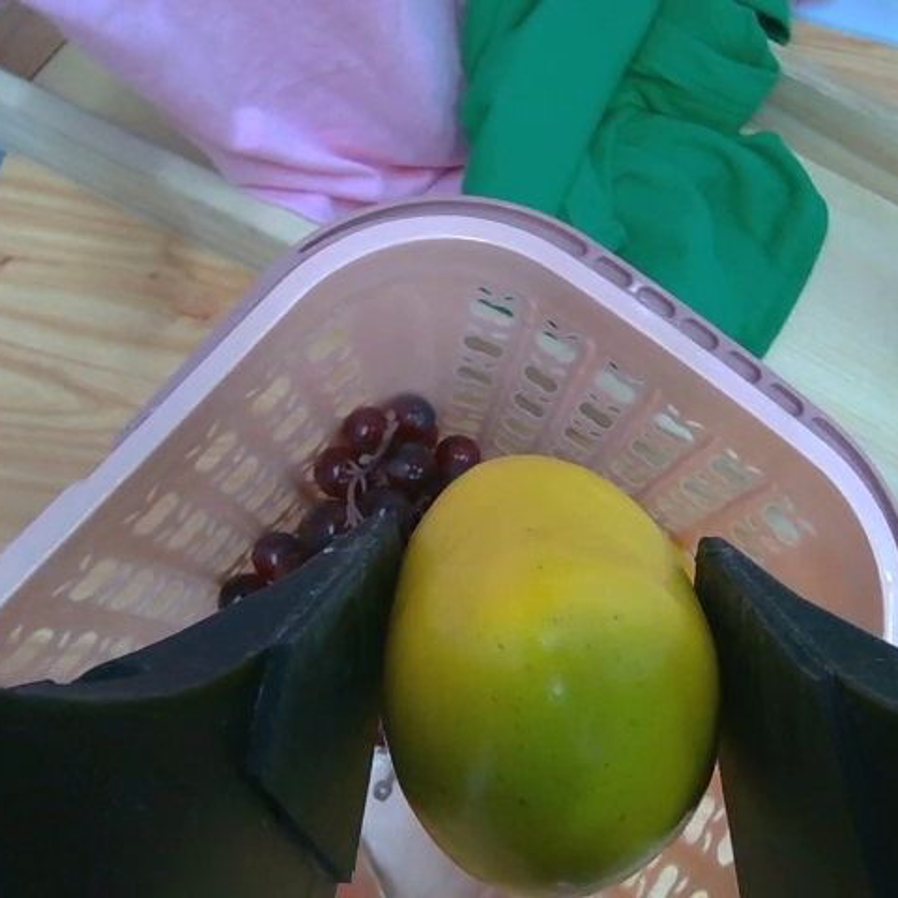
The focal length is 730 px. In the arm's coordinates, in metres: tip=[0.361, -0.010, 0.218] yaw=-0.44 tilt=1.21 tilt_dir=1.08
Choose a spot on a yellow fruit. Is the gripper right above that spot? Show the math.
Yellow fruit: pixel (552, 663)
Going straight down, the gripper lands at: (550, 546)
Offset right in the image: about -0.006 m
Offset up in the image: about -0.026 m
Image right, in the arm's axes = (cos(yaw), sin(yaw)) = (cos(-0.44), sin(-0.44)) = (0.905, -0.426)
Image up, in the arm's axes = (-sin(yaw), cos(yaw)) = (0.426, 0.905)
Move = offset right * image right + offset up * image up = -0.006 * (0.905, -0.426) + (-0.026) * (0.426, 0.905) = (-0.017, -0.021) m
Target = tip + move = (0.361, -0.010) + (-0.017, -0.021) = (0.344, -0.031) m
Length of the move = sqrt((-0.017)^2 + (-0.021)^2) = 0.027 m
Lined up (within 0.02 m)? 0.027 >= 0.02, so no
